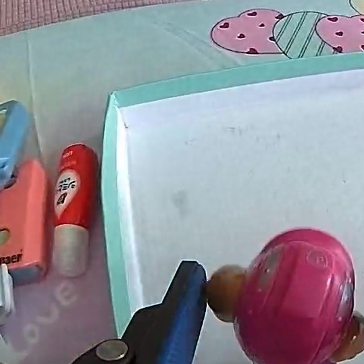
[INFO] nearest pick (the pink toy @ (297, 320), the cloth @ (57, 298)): the pink toy
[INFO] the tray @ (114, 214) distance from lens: 201mm
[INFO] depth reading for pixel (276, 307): 96mm
